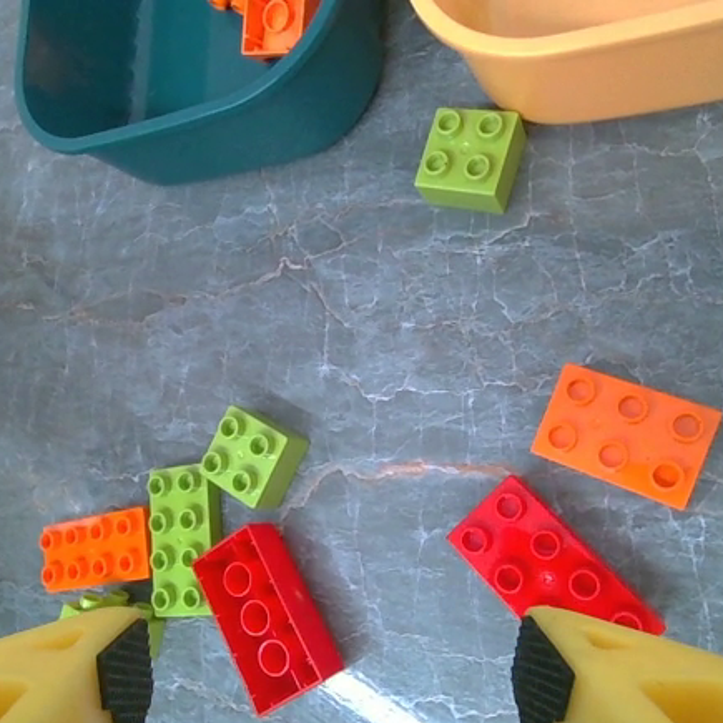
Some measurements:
Someone meant to say 'the left one' of the red lego seen at (531, 557) and the lime green brick seen at (183, 499), as the camera sees them, but said 'the right one' by mistake. Which did they intend, the red lego seen at (531, 557) or the lime green brick seen at (183, 499)?
the lime green brick
Which of the lime green brick seen at (183, 499) or the lime green lego seen at (476, 148) does not have the other one to its left, from the camera's view?
the lime green brick
